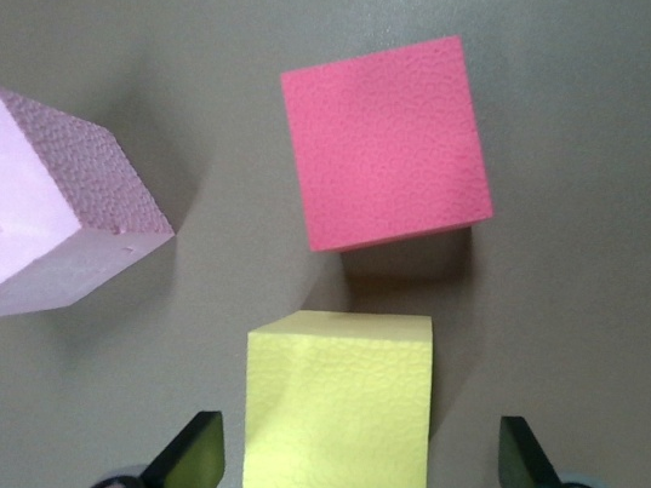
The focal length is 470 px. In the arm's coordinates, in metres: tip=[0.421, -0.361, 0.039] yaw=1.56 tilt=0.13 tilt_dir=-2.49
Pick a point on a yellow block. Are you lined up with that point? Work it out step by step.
Yellow block: pixel (340, 415)
Where the gripper would land: (362, 439)
Error right in the picture ≈ -0.004 m
Error up in the picture ≈ 0.014 m
Picture right, in the arm's axes = (cos(yaw), sin(yaw)) = (cos(1.56), sin(1.56)) = (0.011, 1.000)
Picture up, in the arm's axes = (-sin(yaw), cos(yaw)) = (-1.000, 0.011)
Move = error right * picture right + error up * picture up = -0.004 * (0.011, 1.000) + 0.014 * (-1.000, 0.011) = (-0.014, -0.004) m
New position = tip + move = (0.421, -0.361) + (-0.014, -0.004) = (0.407, -0.365) m
Length of the move = sqrt((-0.014)^2 + (-0.004)^2) = 0.015 m
Lined up (within 0.02 m)? 0.015 < 0.02, so yes
